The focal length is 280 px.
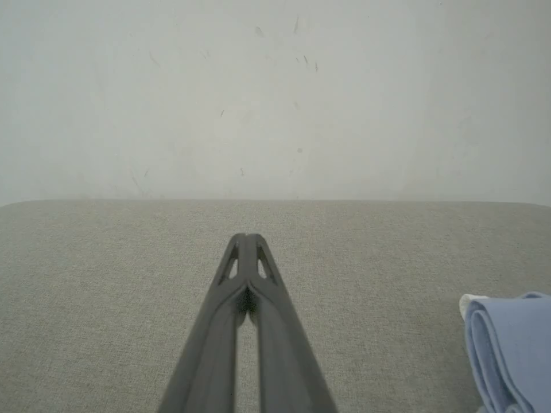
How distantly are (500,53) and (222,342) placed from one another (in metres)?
0.623

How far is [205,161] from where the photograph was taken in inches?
24.70

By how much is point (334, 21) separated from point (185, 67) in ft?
0.897

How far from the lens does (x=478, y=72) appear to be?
1.617 feet

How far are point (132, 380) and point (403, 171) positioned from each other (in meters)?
0.584

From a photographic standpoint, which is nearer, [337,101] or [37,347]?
[37,347]

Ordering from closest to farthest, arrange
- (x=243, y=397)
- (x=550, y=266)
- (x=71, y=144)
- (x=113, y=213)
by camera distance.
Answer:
(x=243, y=397)
(x=550, y=266)
(x=113, y=213)
(x=71, y=144)

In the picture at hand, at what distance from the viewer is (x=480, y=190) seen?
0.621m

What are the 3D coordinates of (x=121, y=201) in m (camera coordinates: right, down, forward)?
(-0.277, -0.008, 0.488)

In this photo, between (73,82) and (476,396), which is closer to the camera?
(476,396)

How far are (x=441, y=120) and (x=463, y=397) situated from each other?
0.476m

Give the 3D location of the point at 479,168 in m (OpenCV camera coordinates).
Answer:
(0.406, -0.076, 0.595)

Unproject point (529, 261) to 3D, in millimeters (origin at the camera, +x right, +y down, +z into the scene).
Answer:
(290, 63, 341)

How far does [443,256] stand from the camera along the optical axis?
34.8 centimetres

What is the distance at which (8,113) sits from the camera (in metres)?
0.594

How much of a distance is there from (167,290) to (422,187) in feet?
1.818

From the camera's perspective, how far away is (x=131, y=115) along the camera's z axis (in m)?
0.577

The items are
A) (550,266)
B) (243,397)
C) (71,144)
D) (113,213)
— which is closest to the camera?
(243,397)

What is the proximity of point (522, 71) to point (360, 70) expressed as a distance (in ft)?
0.862

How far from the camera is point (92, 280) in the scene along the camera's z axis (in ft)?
0.997

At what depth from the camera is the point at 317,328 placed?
25.7 cm

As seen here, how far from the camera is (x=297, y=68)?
0.506m

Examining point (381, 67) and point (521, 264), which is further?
point (381, 67)
